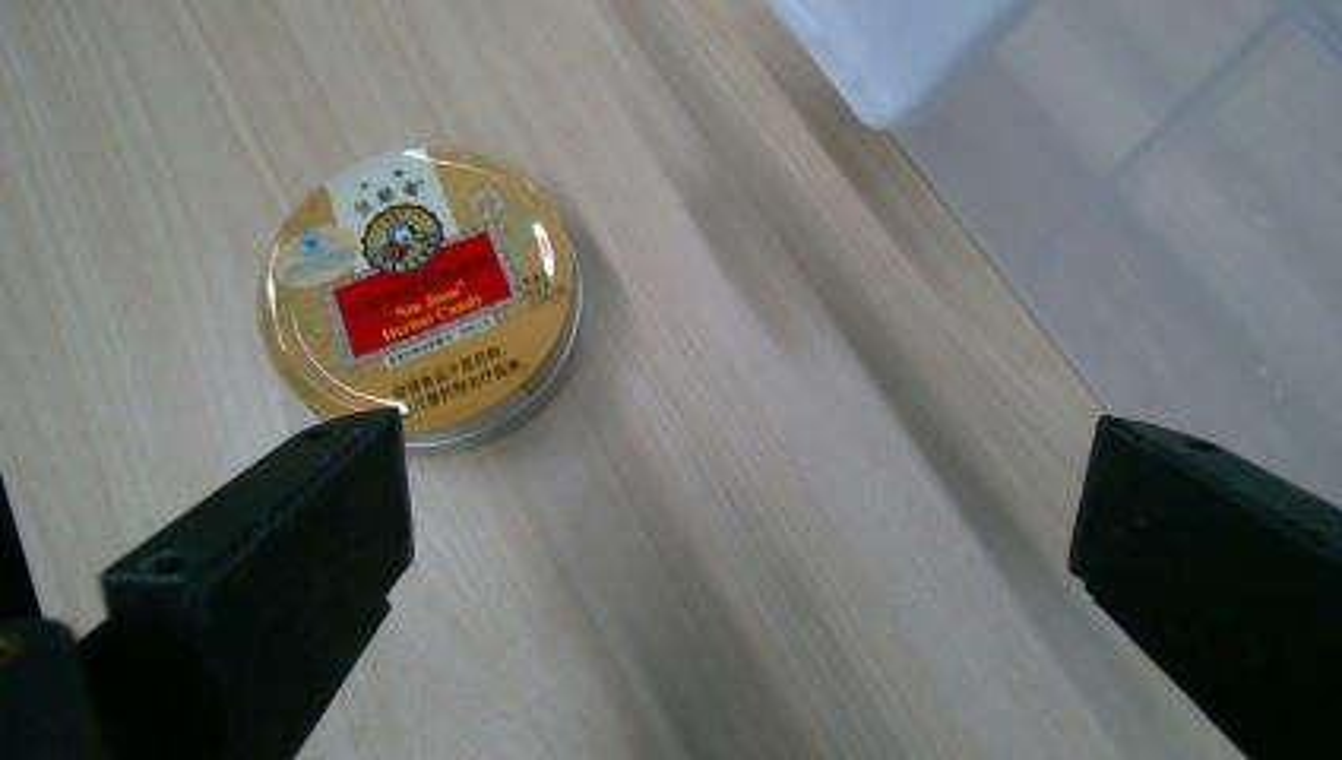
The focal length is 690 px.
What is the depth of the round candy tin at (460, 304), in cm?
15.8
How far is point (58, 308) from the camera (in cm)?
17.6
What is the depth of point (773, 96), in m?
0.194
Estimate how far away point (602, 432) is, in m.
0.166
